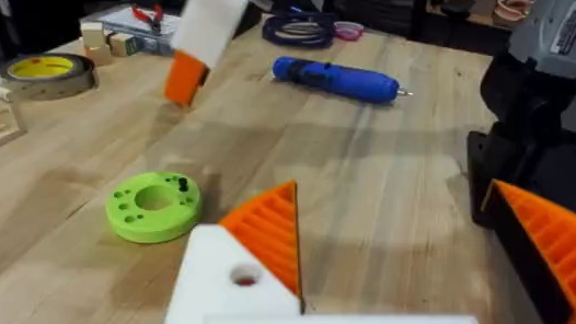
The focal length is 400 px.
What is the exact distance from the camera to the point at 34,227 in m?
0.371

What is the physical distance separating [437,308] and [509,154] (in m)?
0.199

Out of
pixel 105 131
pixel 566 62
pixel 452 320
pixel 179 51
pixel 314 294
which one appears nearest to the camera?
pixel 452 320

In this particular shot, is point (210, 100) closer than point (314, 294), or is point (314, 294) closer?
point (314, 294)

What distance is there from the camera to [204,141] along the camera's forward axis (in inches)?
19.94

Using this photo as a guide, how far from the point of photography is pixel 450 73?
765 millimetres

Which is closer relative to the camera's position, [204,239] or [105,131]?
[204,239]

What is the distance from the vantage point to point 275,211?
0.172m

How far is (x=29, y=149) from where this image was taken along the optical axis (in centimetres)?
46.6

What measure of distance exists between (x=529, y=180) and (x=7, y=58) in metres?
2.859

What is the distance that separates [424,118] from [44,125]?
20.51 inches

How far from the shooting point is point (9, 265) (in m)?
0.334

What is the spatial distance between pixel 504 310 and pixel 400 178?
0.186m

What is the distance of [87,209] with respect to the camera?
393 mm

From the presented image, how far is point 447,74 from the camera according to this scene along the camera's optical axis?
758mm

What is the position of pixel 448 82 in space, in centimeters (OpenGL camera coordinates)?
(29.4, 14.5, -72.9)

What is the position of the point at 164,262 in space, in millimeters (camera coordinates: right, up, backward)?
(-107, -87, -348)

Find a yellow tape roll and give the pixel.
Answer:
(50, 73)
